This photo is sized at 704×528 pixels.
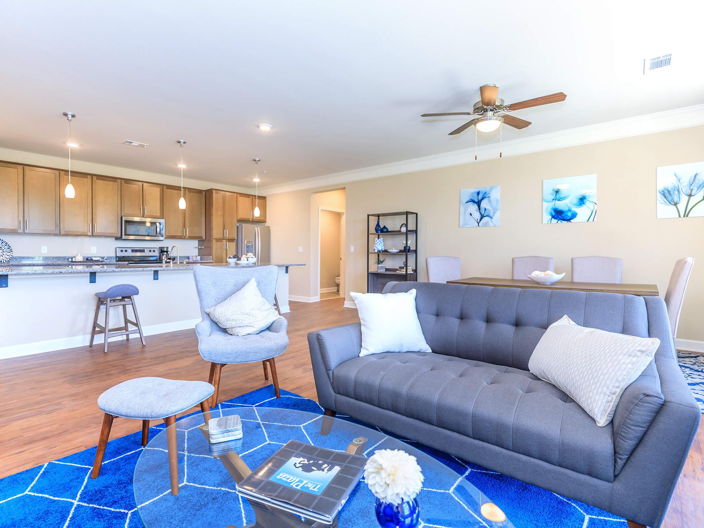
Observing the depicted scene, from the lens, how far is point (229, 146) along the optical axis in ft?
16.7

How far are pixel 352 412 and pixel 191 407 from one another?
84 cm

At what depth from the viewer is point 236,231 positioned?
7.71 metres

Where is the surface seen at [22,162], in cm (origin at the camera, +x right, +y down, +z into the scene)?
(-499, -154, 548)

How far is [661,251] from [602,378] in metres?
3.63

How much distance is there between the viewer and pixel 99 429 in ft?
7.12

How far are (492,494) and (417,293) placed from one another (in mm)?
1283

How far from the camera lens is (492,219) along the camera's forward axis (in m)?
5.10

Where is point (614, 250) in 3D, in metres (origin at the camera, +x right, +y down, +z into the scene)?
(3.09, -0.16, 4.26)

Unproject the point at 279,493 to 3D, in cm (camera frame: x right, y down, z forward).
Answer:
(-21, 66, 103)

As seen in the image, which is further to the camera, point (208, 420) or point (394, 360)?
point (394, 360)

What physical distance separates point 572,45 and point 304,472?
3248 mm

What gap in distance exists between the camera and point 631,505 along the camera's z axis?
1.23 meters

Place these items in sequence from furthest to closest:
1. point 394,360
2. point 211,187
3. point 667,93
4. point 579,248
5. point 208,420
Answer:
point 211,187, point 579,248, point 667,93, point 394,360, point 208,420

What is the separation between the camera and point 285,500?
1.01 metres

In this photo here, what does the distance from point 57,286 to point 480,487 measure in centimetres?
441

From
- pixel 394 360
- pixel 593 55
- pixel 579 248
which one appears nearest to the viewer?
pixel 394 360

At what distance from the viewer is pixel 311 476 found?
43.1 inches

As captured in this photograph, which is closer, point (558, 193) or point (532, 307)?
point (532, 307)

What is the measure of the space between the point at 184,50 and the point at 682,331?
18.2ft

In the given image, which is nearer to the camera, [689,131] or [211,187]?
[689,131]

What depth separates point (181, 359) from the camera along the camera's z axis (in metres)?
3.51

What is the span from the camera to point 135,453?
6.16 ft
